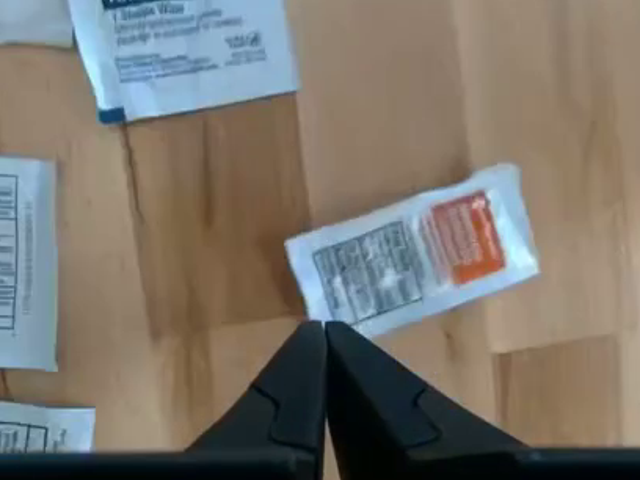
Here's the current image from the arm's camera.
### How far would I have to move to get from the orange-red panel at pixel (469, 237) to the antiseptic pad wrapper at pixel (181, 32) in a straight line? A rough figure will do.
approximately 9 cm

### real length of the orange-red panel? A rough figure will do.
approximately 2 cm

